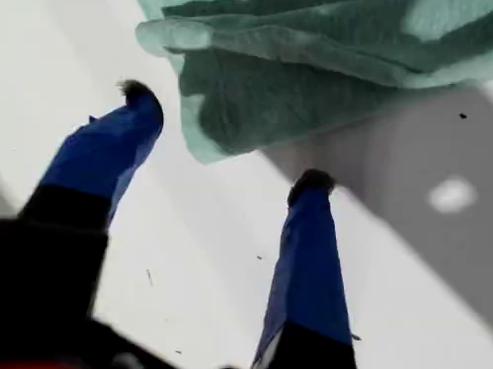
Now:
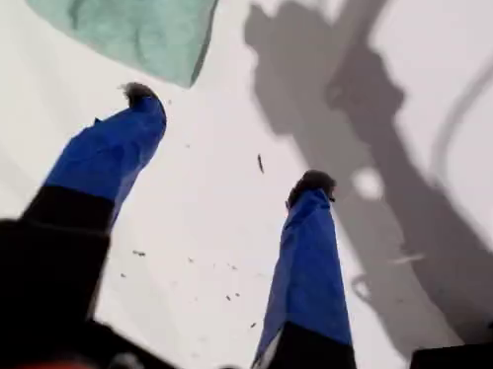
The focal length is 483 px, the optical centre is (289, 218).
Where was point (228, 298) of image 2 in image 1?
out of view
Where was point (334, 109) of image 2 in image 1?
out of view
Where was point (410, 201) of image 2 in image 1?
out of view
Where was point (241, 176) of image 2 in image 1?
out of view
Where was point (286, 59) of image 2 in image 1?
out of view
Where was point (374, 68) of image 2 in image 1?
out of view
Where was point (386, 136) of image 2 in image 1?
out of view
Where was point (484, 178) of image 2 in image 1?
out of view
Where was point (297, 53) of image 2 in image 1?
out of view
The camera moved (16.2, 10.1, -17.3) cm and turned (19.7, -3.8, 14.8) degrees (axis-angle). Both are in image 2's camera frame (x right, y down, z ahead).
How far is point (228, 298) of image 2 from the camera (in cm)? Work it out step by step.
In image 1: out of view, so can't triangulate
Depth by eye: about 32.8 cm
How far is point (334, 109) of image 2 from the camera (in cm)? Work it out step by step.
In image 1: out of view, so can't triangulate
Depth by eye: about 23.7 cm
